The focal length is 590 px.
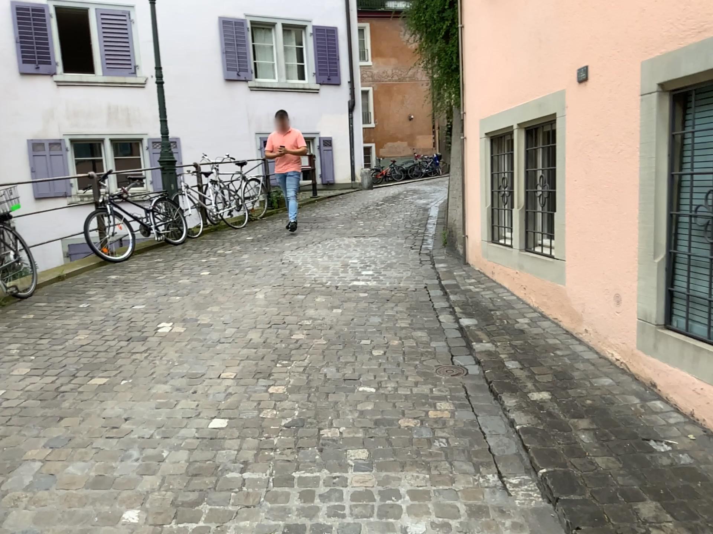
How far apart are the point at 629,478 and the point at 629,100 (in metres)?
1.82

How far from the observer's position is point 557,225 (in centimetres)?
388

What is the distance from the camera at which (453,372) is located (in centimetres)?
334

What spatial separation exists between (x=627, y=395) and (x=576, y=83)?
5.93 ft

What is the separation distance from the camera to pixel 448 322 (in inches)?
165

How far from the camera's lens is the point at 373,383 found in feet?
10.6

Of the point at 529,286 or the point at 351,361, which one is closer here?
the point at 351,361

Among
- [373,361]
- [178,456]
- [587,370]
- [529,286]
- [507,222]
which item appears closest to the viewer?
[178,456]

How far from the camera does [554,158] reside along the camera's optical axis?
398 centimetres

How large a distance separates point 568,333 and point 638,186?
1.15 meters

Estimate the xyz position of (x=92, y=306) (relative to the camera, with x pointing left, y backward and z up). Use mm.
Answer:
(2112, -4832, -316)

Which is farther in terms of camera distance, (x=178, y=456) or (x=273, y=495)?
(x=178, y=456)

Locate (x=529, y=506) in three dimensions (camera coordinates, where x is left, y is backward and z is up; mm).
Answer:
(-652, -2160, -874)

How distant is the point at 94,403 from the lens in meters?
3.01

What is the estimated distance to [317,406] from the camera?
2.98 m

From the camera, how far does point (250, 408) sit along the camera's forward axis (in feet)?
9.69

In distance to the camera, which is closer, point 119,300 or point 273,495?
point 273,495

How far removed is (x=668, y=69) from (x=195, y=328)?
326 cm

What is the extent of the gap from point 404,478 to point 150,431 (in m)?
1.20

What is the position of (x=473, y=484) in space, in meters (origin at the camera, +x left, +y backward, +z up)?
(-0.48, -2.32, -0.85)

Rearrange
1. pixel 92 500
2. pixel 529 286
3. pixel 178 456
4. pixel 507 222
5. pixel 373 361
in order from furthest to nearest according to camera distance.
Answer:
1. pixel 507 222
2. pixel 529 286
3. pixel 373 361
4. pixel 178 456
5. pixel 92 500

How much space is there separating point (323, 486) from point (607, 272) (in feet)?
6.45

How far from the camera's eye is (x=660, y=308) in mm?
2799
